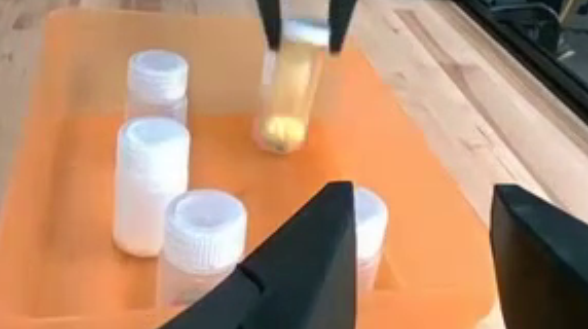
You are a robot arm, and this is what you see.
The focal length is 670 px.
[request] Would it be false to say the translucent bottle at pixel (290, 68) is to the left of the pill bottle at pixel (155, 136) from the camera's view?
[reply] yes
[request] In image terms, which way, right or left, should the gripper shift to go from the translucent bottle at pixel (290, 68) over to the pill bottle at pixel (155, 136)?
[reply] left
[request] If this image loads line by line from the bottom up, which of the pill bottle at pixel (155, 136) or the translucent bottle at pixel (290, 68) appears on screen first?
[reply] the pill bottle
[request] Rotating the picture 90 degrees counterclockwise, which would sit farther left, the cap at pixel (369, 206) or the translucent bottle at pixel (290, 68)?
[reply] the translucent bottle
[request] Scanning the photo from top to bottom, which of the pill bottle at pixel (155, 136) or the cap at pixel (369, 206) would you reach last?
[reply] the cap
